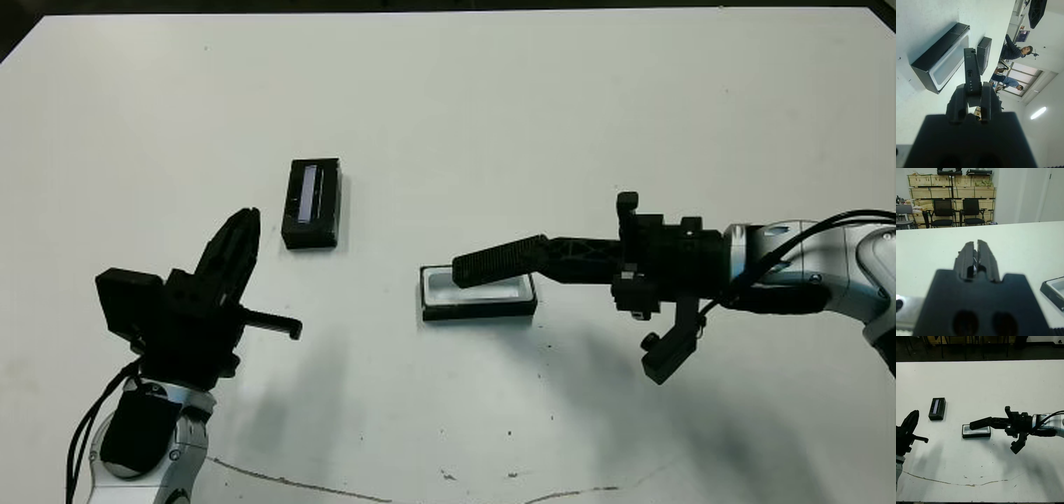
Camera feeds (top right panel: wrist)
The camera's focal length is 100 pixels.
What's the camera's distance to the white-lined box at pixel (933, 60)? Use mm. 118
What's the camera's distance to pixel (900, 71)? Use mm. 101
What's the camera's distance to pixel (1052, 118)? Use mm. 3399
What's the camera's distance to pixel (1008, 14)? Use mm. 587
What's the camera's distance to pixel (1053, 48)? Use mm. 3711
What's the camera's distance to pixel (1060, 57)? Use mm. 3788
